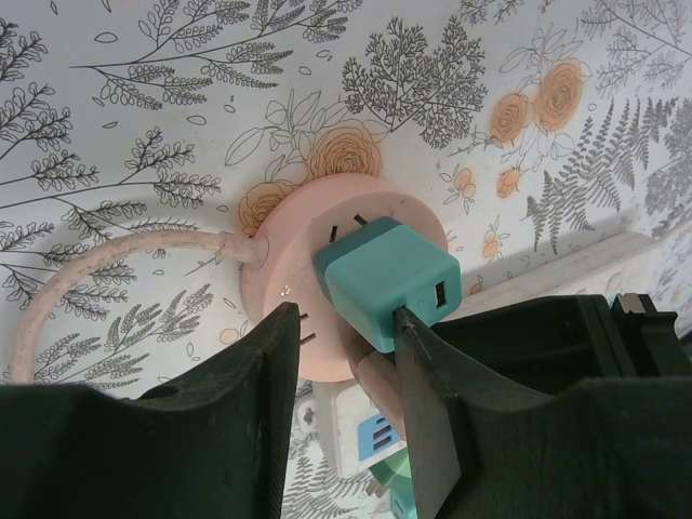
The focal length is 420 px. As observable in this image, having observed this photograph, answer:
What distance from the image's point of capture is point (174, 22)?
143mm

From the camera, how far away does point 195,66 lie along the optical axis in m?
0.152

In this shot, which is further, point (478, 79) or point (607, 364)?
point (478, 79)

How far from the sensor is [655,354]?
0.462ft

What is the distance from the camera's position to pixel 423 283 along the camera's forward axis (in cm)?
14.3

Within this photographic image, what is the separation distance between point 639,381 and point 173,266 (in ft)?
0.571

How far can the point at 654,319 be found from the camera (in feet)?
0.484

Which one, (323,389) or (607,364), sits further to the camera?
(323,389)

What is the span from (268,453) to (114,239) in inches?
4.43

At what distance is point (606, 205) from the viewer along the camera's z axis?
0.325 m

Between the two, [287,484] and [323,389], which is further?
[287,484]

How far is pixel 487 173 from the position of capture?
24.8 cm

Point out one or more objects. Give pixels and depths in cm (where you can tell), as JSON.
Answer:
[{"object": "pink cord", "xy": [108, 254]}, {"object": "teal plug", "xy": [387, 270], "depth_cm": 14.7}]

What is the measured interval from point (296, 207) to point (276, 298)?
3.9 centimetres

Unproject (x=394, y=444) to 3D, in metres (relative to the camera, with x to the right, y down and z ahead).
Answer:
(0.032, 0.114, 0.261)

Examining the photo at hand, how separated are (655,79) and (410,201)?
233 millimetres

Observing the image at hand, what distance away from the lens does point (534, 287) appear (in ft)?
0.953

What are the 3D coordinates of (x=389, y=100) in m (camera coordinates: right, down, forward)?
(0.022, -0.074, 0.196)
